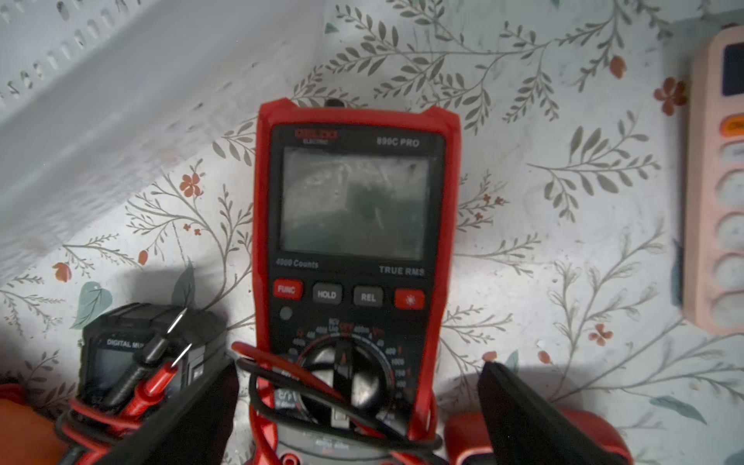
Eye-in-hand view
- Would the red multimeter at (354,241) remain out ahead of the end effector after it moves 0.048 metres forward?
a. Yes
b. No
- b
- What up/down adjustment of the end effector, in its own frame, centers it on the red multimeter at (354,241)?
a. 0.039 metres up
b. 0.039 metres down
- a
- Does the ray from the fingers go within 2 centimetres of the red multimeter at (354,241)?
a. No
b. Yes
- a
